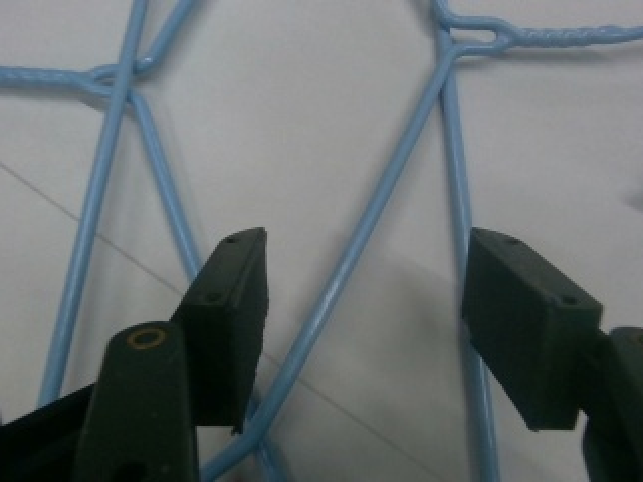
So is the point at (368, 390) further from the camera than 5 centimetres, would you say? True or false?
True
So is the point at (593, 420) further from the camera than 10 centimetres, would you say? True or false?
False
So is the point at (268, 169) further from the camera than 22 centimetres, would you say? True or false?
False
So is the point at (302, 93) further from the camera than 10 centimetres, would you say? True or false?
True
